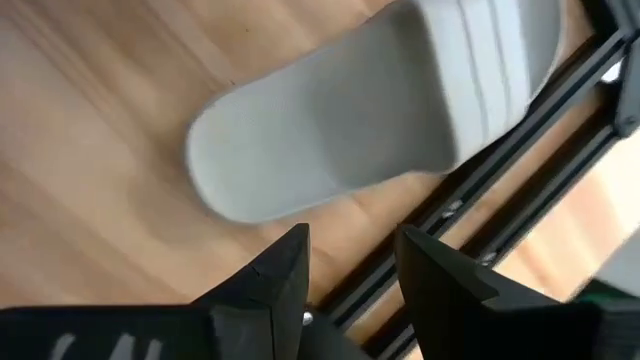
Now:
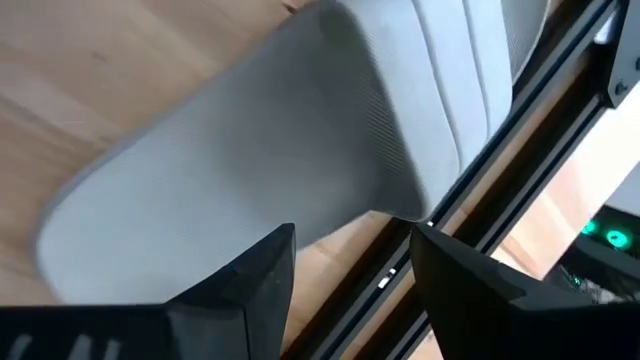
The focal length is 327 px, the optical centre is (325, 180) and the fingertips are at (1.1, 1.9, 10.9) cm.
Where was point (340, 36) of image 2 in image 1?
[406, 23]
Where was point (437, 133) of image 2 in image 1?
[469, 102]
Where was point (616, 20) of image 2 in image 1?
[621, 67]
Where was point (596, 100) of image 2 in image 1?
[607, 130]
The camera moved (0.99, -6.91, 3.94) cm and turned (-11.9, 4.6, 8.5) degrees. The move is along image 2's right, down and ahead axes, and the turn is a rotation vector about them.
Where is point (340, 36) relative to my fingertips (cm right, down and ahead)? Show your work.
Same point in image 1: (406, 23)
Lens distortion: small
Without the rotation = (406, 23) rotated by (11.9, -4.6, -8.5) degrees = (356, -78)
Shift in y = -78 - 36 = -114 px
Pixels from centre = -78 - 180 = -258 px
Depth = (focal length · move down - pixels from centre · move ahead) / shift = (327 · (-6.91) - (-258) · 3.94) / (-114) = (-2259.57 - (-1016.52)) / (-114) = -1243.05 / (-114) = 10.9 cm
Right of the camera = (x - centre x) · depth / focal length = (340 - 325) · 10.9 / 327 = 0.5 cm
Down from the camera = (y - centre y) · depth / focal length = (36 - 180) · 10.9 / 327 = -4.8 cm
Offset = (right, down, depth) - fingertips = (0.5, -4.8, 10.9) - (1.1, 1.9, 10.9) = (-0.6, -6.7, 0.0) cm
Between the fingers? no
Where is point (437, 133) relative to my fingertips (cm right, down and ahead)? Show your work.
Same point in image 1: (469, 102)
Lens distortion: small
Without the rotation = (469, 102) rotated by (11.9, -4.6, -8.5) degrees = (430, 9)
Shift in y = 9 - 133 = -124 px
Pixels from centre = 9 - 180 = -171 px
Depth = (focal length · move down - pixels from centre · move ahead) / shift = (327 · (-6.91) - (-171) · 3.94) / (-124) = (-2259.57 - (-673.74)) / (-124) = -1585.83 / (-124) = 12.8 cm
Right of the camera = (x - centre x) · depth / focal length = (437 - 325) · 12.8 / 327 = 4.4 cm
Down from the camera = (y - centre y) · depth / focal length = (133 - 180) · 12.8 / 327 = -1.8 cm
Offset = (right, down, depth) - fingertips = (4.4, -1.8, 12.8) - (1.1, 1.9, 10.9) = (3.3, -3.7, 1.9) cm
Between the fingers? no
